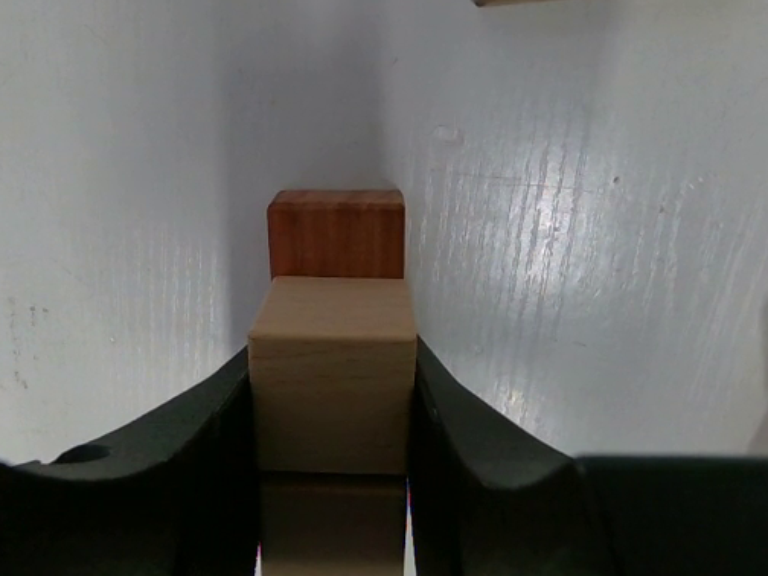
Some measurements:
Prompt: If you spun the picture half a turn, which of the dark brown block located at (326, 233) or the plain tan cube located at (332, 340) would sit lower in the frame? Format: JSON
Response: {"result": "the dark brown block"}

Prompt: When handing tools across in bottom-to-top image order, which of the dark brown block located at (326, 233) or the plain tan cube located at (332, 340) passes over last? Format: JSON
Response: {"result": "the dark brown block"}

